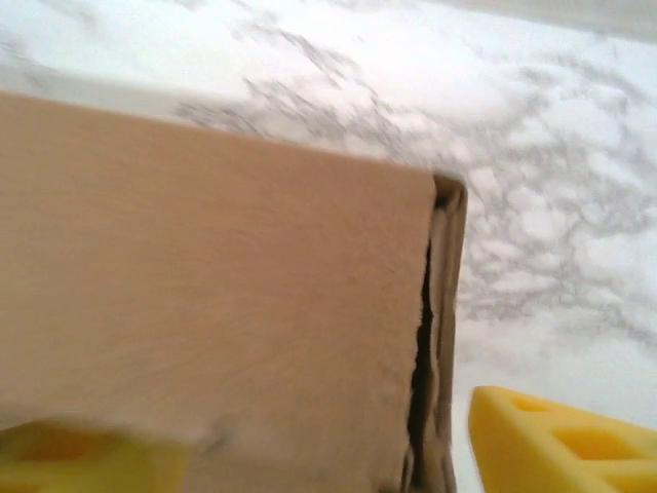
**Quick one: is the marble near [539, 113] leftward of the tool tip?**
No

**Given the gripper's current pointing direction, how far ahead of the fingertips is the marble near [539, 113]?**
23.8 centimetres

